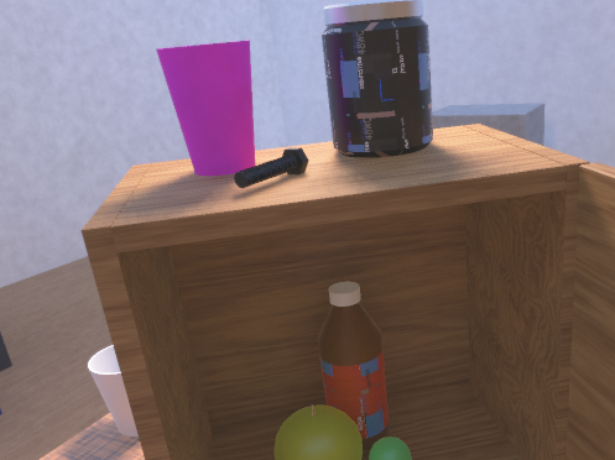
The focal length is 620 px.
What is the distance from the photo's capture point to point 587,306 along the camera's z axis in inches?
16.43

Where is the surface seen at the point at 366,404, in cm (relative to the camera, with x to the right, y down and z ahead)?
(5.8, 17.2, 59.2)

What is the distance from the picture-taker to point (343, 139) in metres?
0.510

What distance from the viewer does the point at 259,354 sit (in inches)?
25.67

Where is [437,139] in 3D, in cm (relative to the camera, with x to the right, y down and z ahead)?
(11.7, -8.1, 55.4)

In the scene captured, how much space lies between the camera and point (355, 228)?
2.048ft

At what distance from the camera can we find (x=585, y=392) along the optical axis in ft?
1.420

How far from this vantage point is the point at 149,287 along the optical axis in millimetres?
472

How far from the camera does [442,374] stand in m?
0.684

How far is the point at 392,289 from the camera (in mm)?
648

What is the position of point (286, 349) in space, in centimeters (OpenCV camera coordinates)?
(-2.2, 12.7, 65.4)

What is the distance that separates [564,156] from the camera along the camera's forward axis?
43.2 cm
